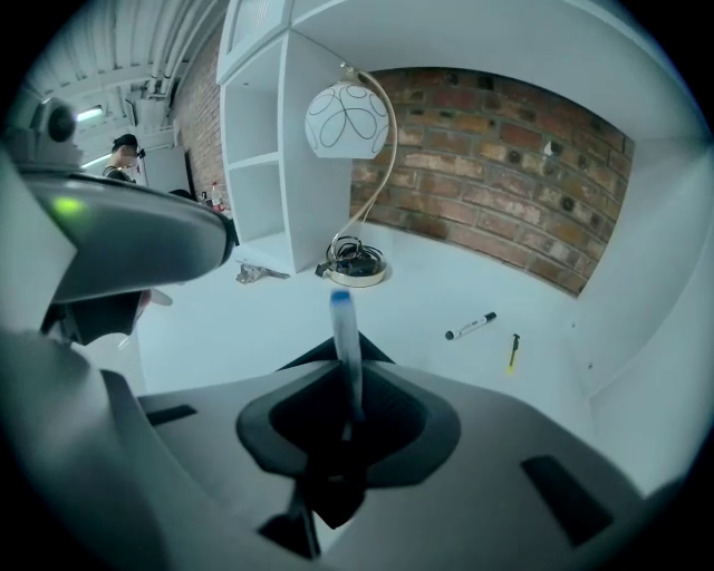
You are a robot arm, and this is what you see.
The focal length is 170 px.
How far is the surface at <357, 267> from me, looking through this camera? Looks like 34 cm.
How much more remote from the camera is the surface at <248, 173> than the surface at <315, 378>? Roughly 33 cm farther from the camera.
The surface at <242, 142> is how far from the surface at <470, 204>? Estimated: 66 cm.
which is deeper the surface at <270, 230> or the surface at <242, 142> The surface at <270, 230>, it's more distant.
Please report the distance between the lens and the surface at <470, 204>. I'd say 37 cm.
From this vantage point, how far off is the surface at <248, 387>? It's roughly 6 cm from the lens.
